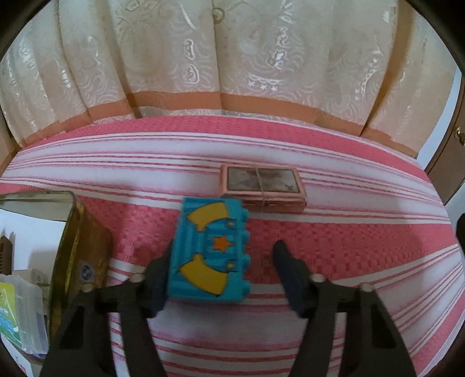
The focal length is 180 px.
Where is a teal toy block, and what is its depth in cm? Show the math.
Pixel: (210, 249)
Opposite edges: (171, 248), (244, 250)
Size in the image = √((244 - 171)² + (250 - 248)²) = 73 px
True size ≈ 4.2 cm
Distance = focal length · true size / size in the image = 180 · 4.2 / 73 = 10.4 cm
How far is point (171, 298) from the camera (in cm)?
10.6
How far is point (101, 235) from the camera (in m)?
0.106
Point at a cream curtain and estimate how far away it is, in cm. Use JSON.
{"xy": [232, 58], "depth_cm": 19.1}
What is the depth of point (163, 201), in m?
0.158
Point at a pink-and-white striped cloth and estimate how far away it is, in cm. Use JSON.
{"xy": [348, 237], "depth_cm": 14.7}
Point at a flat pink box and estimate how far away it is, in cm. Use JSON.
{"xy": [263, 185], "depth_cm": 15.6}
